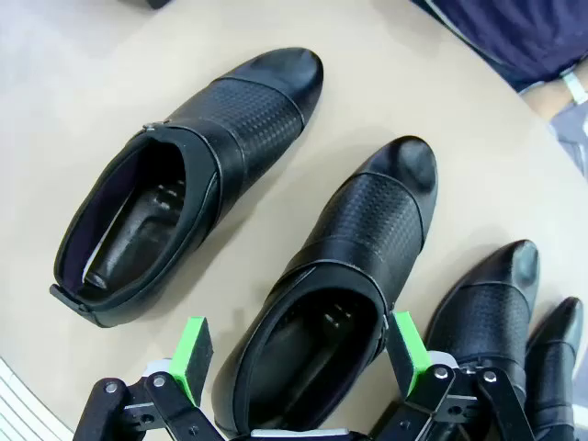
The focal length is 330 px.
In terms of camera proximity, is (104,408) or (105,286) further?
(105,286)

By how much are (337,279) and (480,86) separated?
0.313 m

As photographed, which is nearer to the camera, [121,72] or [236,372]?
[236,372]

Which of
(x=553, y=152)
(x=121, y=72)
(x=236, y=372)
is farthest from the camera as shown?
(x=553, y=152)

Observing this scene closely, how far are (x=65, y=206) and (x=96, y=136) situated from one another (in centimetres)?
6.7

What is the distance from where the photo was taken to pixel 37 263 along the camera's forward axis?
230 millimetres

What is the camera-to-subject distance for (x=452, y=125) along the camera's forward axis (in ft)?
1.012

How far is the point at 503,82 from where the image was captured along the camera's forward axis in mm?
335

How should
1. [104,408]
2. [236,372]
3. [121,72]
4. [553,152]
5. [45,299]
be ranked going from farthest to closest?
1. [553,152]
2. [121,72]
3. [45,299]
4. [236,372]
5. [104,408]

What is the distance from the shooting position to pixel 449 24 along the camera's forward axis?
330 millimetres

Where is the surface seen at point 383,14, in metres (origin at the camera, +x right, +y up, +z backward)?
(0.103, 0.245, -0.319)

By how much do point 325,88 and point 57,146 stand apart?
0.842ft

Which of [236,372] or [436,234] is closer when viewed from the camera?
[236,372]

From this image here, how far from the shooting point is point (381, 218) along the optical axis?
0.224 m

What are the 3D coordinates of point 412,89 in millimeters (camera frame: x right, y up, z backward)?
(121, 141, -307)

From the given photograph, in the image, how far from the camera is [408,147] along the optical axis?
26.6 cm

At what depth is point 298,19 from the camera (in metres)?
0.300

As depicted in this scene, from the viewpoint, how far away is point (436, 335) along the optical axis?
0.259 m

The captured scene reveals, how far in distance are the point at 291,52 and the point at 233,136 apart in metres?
0.120

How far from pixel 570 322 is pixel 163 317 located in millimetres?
406

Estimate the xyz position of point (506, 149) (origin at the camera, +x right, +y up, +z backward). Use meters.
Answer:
(0.241, 0.089, -0.317)

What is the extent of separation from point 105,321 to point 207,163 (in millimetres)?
106

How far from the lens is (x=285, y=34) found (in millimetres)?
295
